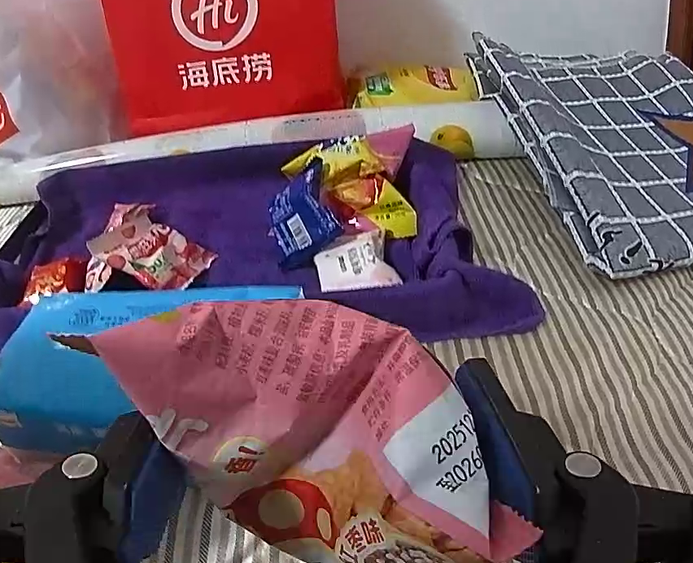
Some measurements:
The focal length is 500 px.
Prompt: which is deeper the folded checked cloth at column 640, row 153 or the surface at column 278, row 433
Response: the folded checked cloth at column 640, row 153

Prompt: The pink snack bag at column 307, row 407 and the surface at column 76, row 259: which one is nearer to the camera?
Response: the pink snack bag at column 307, row 407

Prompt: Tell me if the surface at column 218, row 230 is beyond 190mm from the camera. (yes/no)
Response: yes

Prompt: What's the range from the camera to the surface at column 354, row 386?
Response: 86mm

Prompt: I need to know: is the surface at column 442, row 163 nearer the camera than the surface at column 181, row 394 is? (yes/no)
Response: no

